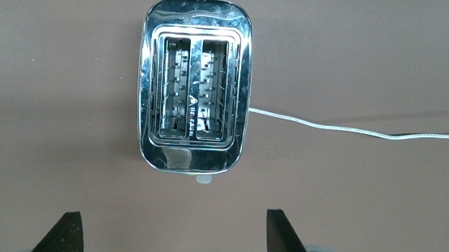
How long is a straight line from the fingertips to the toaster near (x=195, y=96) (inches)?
Approx. 11.1 inches

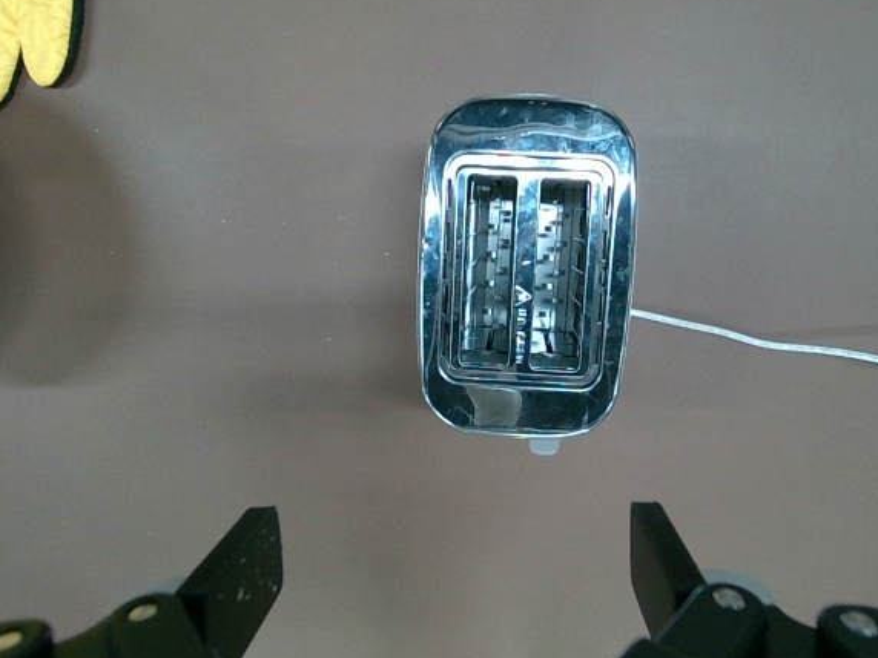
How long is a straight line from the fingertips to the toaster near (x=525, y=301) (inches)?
Approx. 10.9 inches

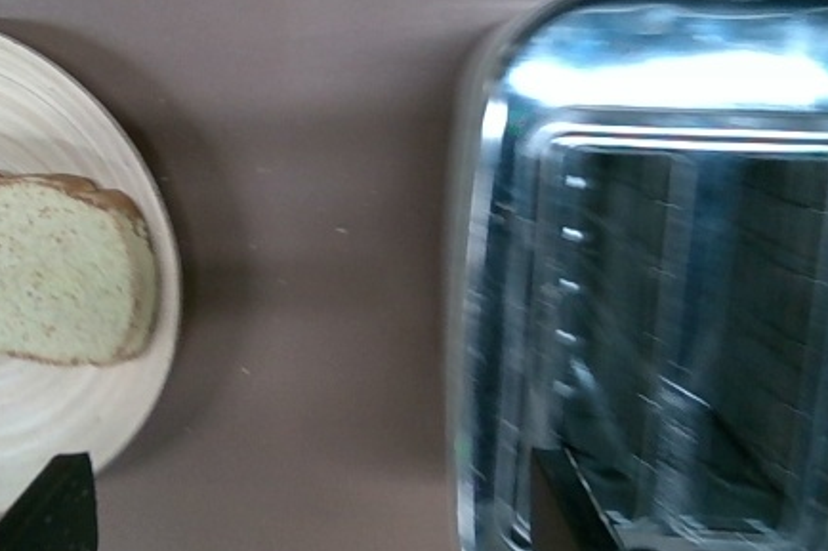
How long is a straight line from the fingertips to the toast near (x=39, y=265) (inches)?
Approx. 12.3 inches

